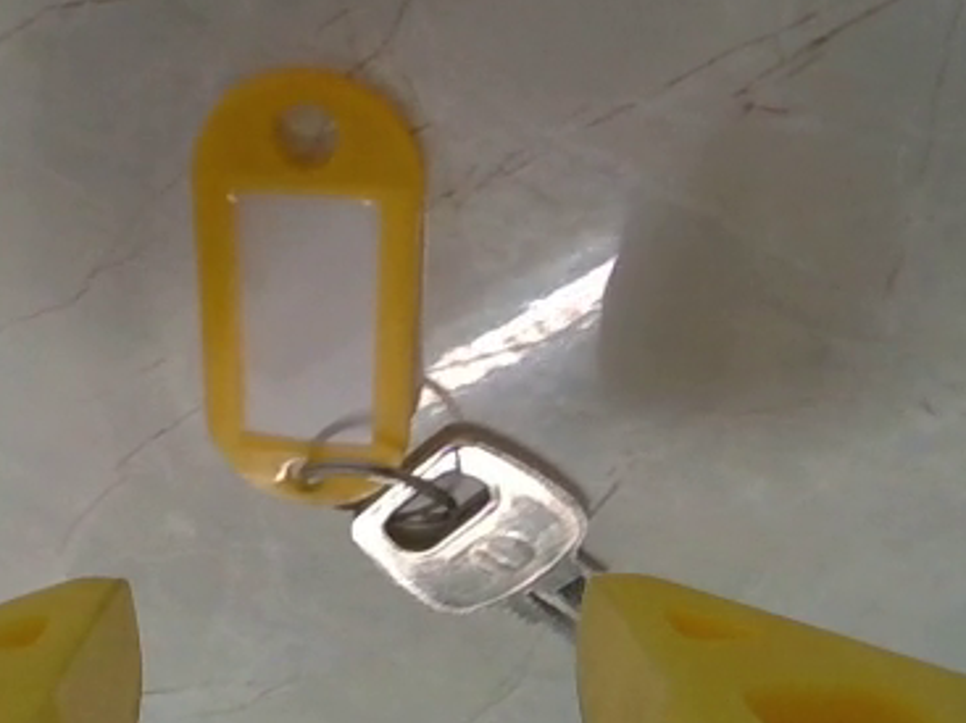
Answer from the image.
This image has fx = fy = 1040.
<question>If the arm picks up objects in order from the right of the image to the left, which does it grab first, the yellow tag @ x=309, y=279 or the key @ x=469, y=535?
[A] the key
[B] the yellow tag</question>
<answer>[A] the key</answer>
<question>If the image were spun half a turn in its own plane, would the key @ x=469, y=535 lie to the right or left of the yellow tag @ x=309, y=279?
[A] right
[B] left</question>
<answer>[B] left</answer>
